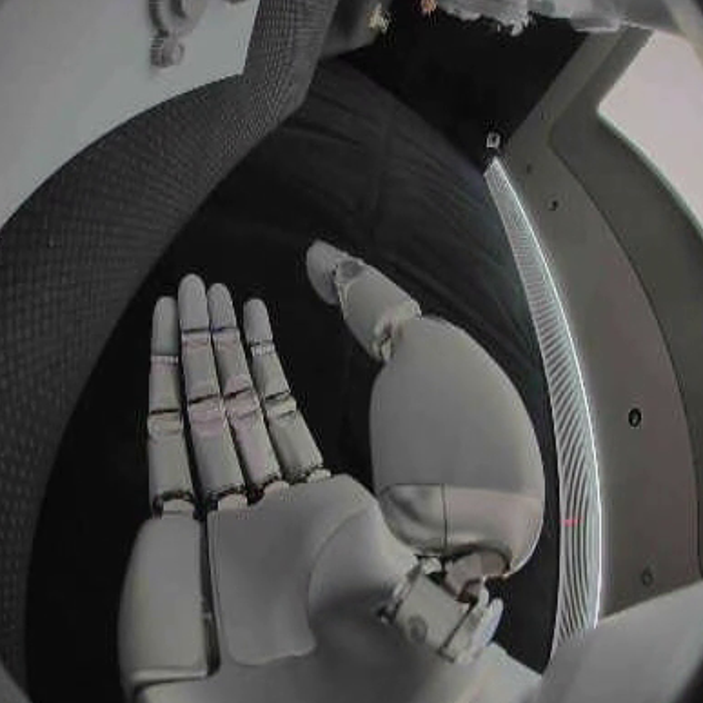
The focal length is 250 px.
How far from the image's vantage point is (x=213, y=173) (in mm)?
287

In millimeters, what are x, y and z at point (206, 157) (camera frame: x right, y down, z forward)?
(-188, -205, 245)

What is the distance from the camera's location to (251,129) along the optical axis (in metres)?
0.34

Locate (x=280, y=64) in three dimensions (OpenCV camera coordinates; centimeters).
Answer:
(-11.6, -40.4, 30.1)

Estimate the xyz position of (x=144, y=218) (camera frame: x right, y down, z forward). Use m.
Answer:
(-0.210, -0.107, 0.178)

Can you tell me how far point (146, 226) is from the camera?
0.19 meters

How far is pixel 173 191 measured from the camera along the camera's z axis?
210 millimetres

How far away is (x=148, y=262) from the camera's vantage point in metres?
0.22

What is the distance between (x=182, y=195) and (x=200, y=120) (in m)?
0.08

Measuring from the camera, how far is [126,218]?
0.15 metres

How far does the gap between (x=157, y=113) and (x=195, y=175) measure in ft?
0.40

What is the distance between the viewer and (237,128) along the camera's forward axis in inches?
11.29

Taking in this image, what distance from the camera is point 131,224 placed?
0.531 feet

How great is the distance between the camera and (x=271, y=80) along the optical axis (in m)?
0.30
